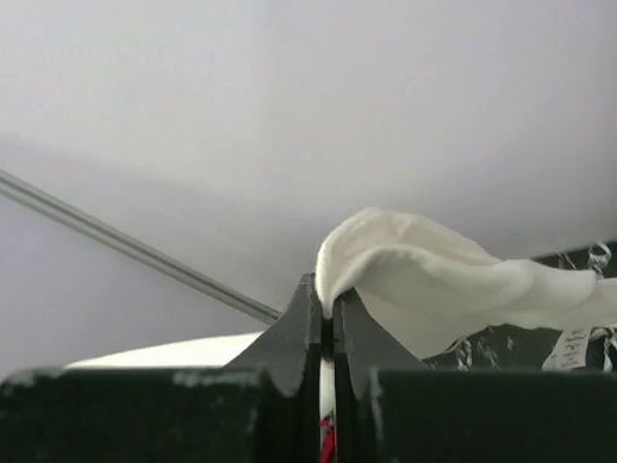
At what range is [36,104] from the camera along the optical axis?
0.637 m

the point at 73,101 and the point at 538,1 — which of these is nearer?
the point at 538,1

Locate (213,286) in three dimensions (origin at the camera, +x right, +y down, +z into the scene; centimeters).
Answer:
(-21.3, 12.4, 107.4)

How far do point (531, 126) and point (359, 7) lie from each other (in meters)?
0.220

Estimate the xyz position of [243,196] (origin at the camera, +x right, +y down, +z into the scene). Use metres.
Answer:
(-0.100, -0.054, 0.730)

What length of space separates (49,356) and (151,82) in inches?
22.43

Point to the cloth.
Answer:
(424, 264)

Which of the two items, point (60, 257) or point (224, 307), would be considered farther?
point (224, 307)

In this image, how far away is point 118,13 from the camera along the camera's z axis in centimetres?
47.4

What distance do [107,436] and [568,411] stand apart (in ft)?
0.102

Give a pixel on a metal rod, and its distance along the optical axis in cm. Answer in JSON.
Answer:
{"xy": [103, 235], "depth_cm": 94.0}

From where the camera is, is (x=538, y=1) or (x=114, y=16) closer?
(x=538, y=1)

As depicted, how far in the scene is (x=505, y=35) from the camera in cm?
39.2

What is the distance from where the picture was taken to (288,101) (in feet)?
1.724

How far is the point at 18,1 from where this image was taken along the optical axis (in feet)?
1.609

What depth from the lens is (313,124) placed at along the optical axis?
1.803 feet

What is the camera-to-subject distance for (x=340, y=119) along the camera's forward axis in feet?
1.743

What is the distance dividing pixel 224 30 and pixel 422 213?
0.361 meters

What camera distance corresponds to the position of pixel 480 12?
1.249 feet
